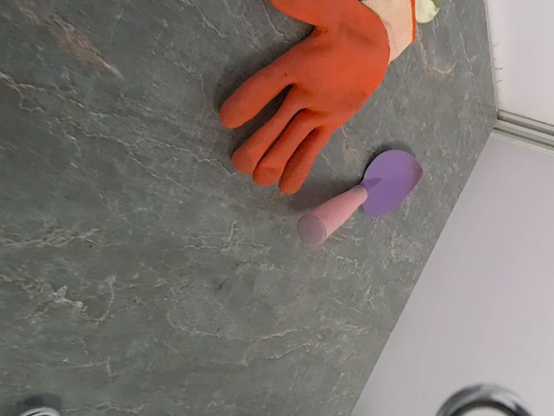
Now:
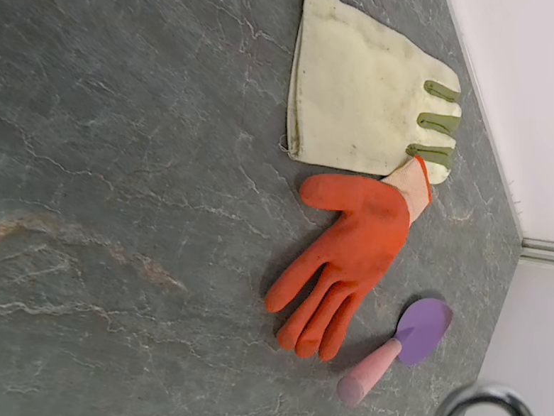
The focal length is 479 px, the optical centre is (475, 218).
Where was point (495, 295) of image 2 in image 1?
[464, 163]
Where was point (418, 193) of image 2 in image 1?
[401, 27]
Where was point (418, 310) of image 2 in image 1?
[387, 161]
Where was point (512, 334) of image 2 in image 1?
[476, 204]
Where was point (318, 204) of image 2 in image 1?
[288, 9]
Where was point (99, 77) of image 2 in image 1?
out of view
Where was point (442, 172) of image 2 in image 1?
[429, 10]
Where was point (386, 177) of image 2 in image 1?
out of view
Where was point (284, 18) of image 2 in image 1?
out of view
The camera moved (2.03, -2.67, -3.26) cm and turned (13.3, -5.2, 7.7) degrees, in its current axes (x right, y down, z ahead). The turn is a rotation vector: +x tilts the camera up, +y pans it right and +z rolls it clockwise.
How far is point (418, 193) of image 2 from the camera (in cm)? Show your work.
Match in image 1: (401, 27)
Lens distortion: small, but non-square pixels can throw off triangulation
Depth ≈ 51.3 cm
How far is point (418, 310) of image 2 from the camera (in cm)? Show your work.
Match in image 1: (387, 161)
Lens distortion: small, but non-square pixels can throw off triangulation
Depth ≈ 56.0 cm
